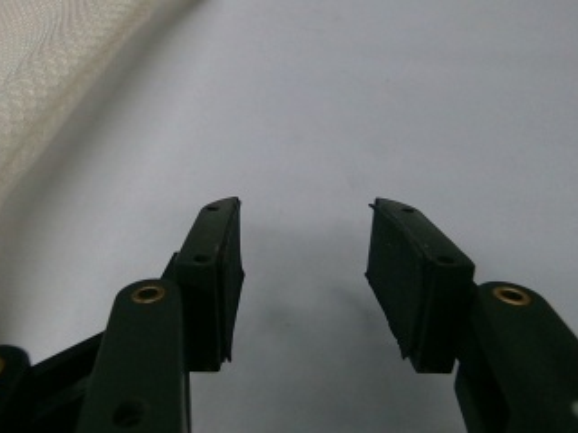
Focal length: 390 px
Please tell me the depth of the spot at (362, 110) as seen from the camera. Report lengths in centimeters.
Answer:
16.8
depth of the spot at (185, 168)
Report lengths in centimeters.
Answer:
15.7
how far between the spot at (217, 195) and the spot at (362, 110)
Report lengths in centimeters.
Answer:
7.2
i need the depth for the spot at (401, 231)
Report lengths in centimeters.
Answer:
8.3
does the spot at (174, 114) exceed 10 cm in distance from the camera
Answer:
yes
What's the z-distance of the spot at (419, 179) from the camera? Report lengths in centimeters.
Answer:
14.6
Identify the one closer to the camera: the spot at (217, 195) or the spot at (320, 372).
Answer:
spot at (320, 372)
Distance from the spot at (185, 168) to the spot at (174, 114)? Report lengths in centimeters.
Answer:
3.4
